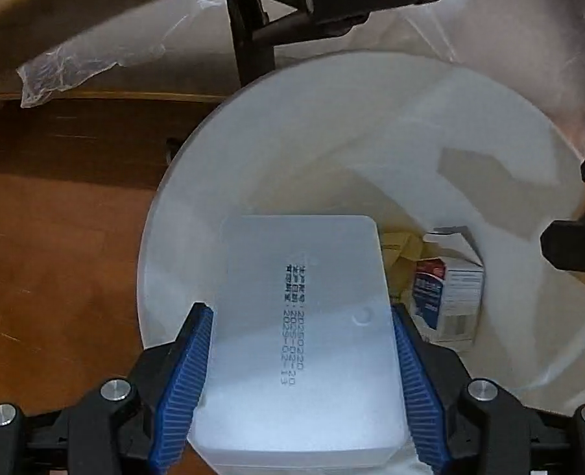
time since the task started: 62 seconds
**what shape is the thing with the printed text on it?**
rectangular with rounded corners

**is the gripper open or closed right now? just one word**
closed

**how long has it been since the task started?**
it's been 62 seconds since the task started.

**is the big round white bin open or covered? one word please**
open

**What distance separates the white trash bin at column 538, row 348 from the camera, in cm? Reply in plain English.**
The white trash bin at column 538, row 348 sits about 24.2 cm away.

